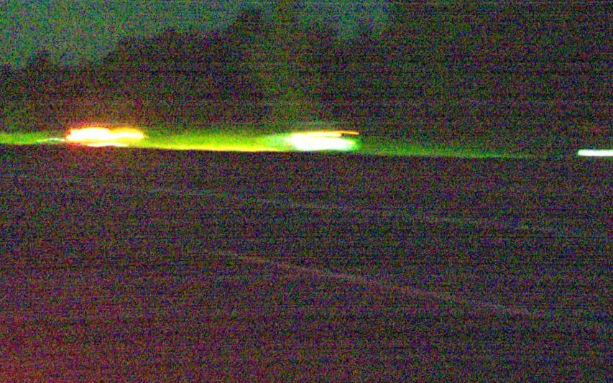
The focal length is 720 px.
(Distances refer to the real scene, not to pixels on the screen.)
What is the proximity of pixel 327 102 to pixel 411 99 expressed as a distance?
1722cm

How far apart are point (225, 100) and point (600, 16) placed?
4908 cm

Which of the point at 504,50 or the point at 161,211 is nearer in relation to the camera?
the point at 161,211

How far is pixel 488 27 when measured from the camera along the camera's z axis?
3678 cm

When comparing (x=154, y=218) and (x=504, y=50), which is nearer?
(x=154, y=218)

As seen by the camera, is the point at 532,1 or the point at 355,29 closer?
the point at 532,1

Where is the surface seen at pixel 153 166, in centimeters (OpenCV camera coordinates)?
(-385, -67, 1902)

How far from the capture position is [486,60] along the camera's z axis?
129 feet

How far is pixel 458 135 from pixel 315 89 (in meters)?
16.9

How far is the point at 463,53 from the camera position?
38401mm

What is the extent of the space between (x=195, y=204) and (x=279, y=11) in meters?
37.6

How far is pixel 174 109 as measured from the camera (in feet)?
237

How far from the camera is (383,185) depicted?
13.1 m

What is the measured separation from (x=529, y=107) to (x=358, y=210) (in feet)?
85.1

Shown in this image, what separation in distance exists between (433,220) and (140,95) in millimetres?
74431

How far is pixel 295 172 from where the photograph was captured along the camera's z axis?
14939 millimetres

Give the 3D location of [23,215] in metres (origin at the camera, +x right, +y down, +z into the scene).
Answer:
(-4.83, 0.36, 13.24)

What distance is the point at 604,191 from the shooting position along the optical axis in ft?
32.6

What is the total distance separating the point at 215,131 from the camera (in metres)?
60.1

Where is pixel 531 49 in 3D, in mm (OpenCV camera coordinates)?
(11849, -7189, 36153)

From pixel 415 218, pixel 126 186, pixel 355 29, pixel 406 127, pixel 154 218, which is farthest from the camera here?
pixel 355 29

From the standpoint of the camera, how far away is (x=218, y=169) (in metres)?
17.0

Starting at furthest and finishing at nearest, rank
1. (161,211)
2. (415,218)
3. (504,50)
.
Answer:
(504,50)
(161,211)
(415,218)
